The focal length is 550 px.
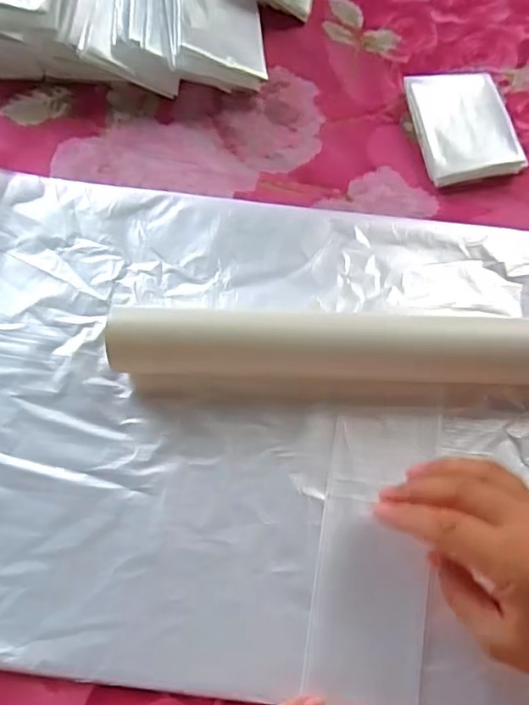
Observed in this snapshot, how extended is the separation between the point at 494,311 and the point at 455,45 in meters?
0.22

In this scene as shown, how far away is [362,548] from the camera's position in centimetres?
29.9

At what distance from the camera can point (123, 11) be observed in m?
0.42

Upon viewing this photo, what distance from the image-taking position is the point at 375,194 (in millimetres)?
395

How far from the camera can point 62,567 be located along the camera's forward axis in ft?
1.00

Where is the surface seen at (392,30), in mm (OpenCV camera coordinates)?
(97, -238, 450)

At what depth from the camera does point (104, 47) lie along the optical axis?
41.2 cm

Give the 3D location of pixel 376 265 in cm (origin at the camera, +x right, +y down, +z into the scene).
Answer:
(7.4, -5.5, 36.9)

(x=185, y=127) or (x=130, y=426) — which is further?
(x=185, y=127)

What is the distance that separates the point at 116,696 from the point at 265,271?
10.45 inches

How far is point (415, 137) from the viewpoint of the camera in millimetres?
410

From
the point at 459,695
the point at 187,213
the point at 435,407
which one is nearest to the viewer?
the point at 459,695

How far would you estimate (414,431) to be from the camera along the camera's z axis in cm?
32.7

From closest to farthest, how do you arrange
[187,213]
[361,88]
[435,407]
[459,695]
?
[459,695], [435,407], [187,213], [361,88]

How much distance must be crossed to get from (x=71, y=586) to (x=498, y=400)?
0.892ft

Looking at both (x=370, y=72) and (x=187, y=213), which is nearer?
(x=187, y=213)

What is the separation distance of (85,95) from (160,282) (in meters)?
0.16

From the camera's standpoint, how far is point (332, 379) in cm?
33.9

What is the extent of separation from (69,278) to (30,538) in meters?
0.16

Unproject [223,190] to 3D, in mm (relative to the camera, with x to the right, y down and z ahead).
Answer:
(-27, -107, 398)

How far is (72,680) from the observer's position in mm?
282

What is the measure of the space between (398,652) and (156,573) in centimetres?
13.9

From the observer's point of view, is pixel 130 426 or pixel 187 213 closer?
pixel 130 426
